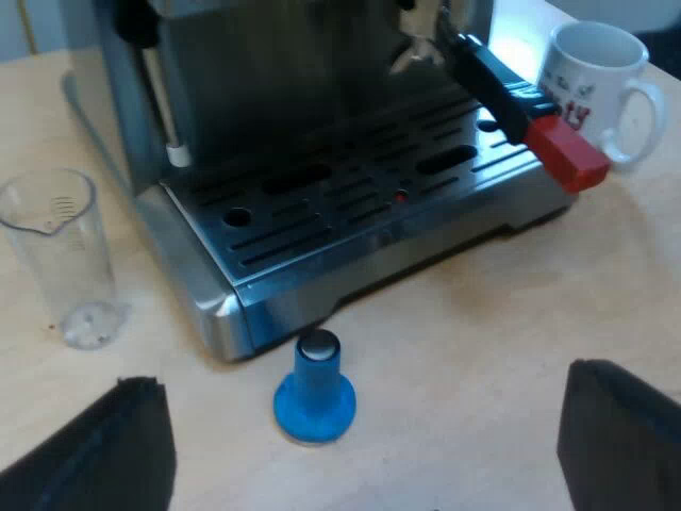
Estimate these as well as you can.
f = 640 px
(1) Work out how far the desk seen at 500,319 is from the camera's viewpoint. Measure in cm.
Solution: Estimated at 46.1 centimeters.
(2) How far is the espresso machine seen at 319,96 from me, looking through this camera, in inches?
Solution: Maybe 19.0 inches.
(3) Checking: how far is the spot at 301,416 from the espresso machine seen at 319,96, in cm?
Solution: It's about 24.0 centimeters.
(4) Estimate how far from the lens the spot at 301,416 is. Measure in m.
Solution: It's 0.378 meters away.
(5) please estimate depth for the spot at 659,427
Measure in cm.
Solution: 8.9 centimeters.
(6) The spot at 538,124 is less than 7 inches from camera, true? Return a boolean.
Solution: false
